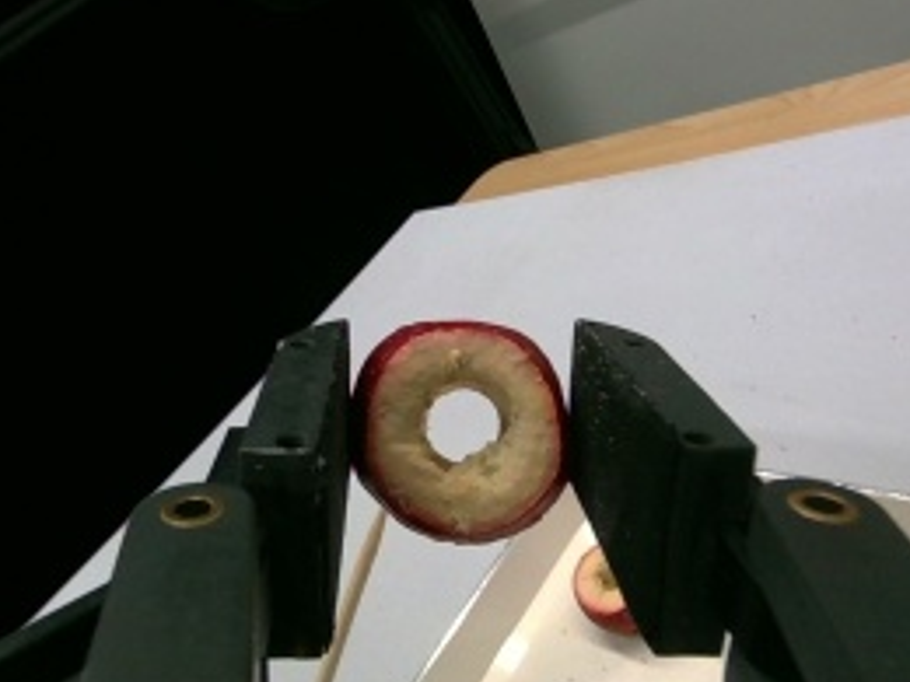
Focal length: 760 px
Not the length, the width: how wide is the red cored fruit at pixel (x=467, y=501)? around 24 millimetres
